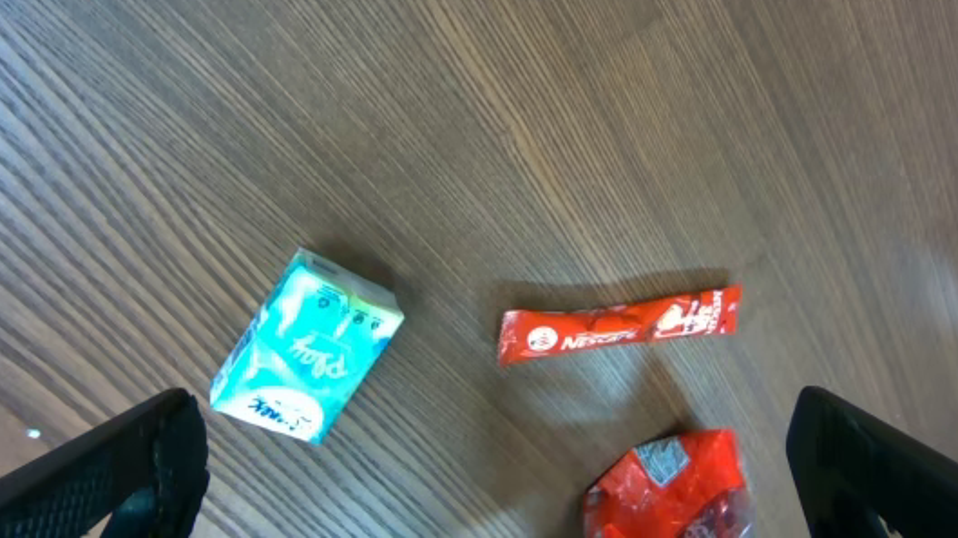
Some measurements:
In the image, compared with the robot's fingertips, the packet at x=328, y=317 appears higher.
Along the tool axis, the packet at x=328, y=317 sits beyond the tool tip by 12.9 centimeters.
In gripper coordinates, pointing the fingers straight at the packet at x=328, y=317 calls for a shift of 7.0 centimeters to the left and 7.4 centimeters down.
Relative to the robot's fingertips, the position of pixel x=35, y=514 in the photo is lower.
